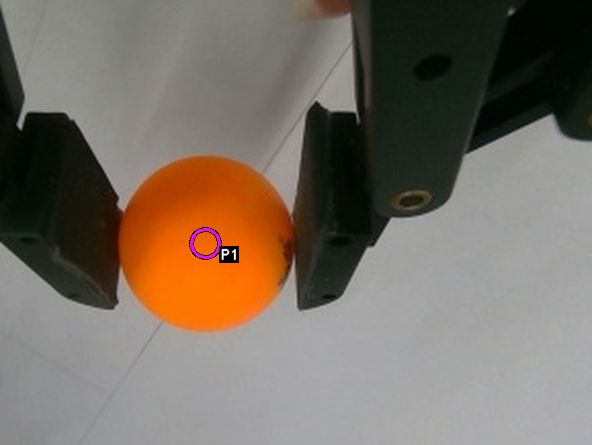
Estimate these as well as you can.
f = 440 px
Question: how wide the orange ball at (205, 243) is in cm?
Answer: 4.3 cm

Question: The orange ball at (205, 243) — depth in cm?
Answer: 10.2 cm

